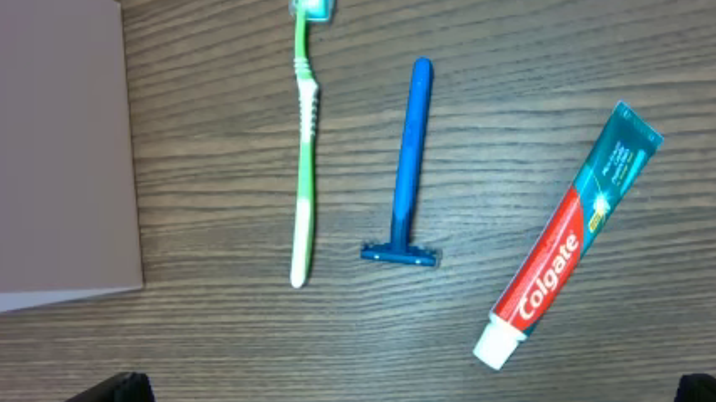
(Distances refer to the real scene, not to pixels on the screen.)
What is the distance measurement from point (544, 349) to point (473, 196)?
0.286 ft

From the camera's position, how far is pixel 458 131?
29.8 cm

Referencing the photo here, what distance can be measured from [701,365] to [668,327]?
0.023 metres

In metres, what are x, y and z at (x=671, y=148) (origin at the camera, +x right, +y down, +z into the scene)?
(0.162, -0.027, 0.267)

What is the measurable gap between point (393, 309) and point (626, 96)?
168 mm

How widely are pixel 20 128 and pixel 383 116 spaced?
17.6 centimetres

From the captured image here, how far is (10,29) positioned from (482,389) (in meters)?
0.286

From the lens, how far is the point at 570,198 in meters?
0.261

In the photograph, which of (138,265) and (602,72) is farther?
(138,265)

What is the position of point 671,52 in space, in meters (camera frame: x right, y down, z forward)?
(0.165, -0.078, 0.273)

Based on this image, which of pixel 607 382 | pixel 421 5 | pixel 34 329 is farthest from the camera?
pixel 34 329

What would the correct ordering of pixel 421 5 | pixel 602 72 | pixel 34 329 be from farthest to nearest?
pixel 34 329
pixel 421 5
pixel 602 72

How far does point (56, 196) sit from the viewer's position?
0.910ft

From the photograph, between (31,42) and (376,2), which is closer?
(31,42)

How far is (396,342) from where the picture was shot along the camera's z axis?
0.291 metres

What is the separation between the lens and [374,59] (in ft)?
1.038

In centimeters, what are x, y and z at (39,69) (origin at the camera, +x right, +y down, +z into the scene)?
(-15.4, -6.4, 27.8)

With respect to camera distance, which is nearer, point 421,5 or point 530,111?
point 530,111

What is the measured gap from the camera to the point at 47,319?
0.349m

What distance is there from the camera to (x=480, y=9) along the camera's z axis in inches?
11.95

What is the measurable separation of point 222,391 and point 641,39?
30.1 centimetres

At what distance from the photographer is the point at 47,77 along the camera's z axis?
0.929ft

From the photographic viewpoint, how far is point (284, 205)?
1.045ft
